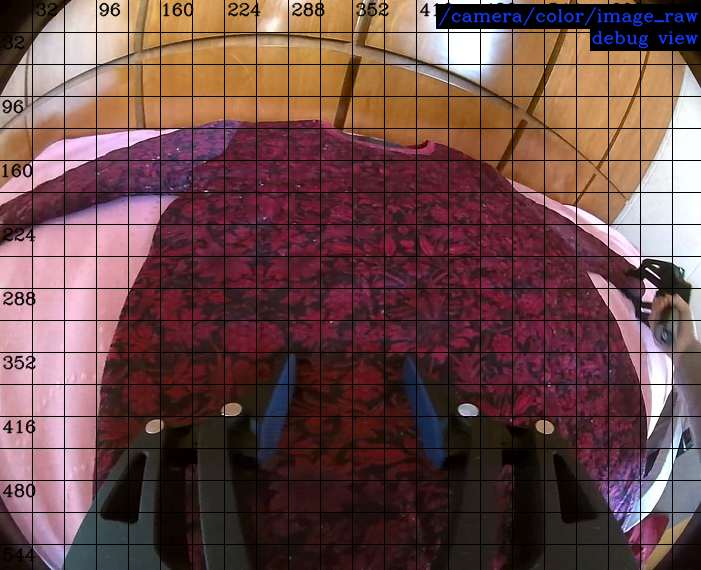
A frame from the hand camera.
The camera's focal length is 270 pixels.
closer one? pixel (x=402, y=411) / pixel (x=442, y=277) That would be pixel (x=402, y=411).
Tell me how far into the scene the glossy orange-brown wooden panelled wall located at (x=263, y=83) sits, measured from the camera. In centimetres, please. Estimated at 31.6 centimetres.
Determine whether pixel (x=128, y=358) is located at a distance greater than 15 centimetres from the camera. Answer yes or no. no
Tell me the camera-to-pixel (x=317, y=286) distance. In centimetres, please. Close to 13.6 centimetres.
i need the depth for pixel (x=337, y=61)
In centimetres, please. The depth is 30.8 centimetres.
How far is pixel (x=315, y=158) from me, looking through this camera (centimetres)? 23.4 centimetres.
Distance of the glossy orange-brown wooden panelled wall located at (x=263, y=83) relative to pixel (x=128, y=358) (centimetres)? Best guess: 42.9 centimetres.
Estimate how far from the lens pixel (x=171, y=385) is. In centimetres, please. 8.7 centimetres.
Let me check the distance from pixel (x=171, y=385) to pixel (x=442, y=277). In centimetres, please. Roughly 15.3 centimetres.
